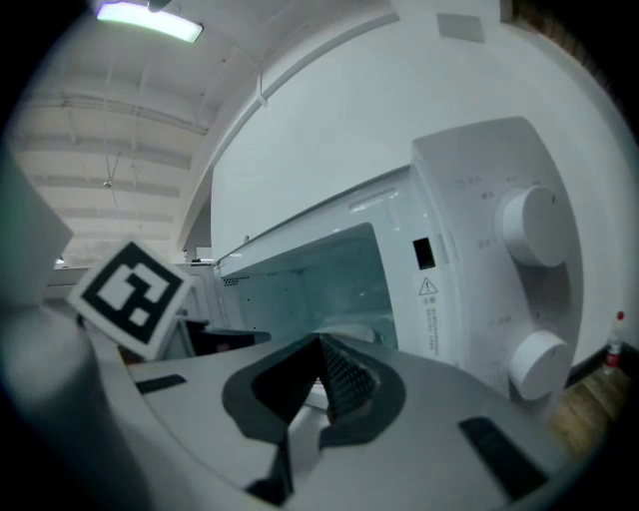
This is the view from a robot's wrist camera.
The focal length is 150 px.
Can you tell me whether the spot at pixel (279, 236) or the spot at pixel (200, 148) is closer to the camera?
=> The spot at pixel (279, 236).
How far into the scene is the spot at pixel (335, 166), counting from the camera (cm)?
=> It's 52 cm away.
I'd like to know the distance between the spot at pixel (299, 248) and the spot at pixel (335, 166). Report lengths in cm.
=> 49 cm or so.
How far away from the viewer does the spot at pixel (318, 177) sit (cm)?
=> Its depth is about 57 cm.
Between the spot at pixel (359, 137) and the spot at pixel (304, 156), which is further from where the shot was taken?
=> The spot at pixel (304, 156), it's more distant.
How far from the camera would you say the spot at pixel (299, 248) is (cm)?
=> Roughly 17 cm from the viewpoint.
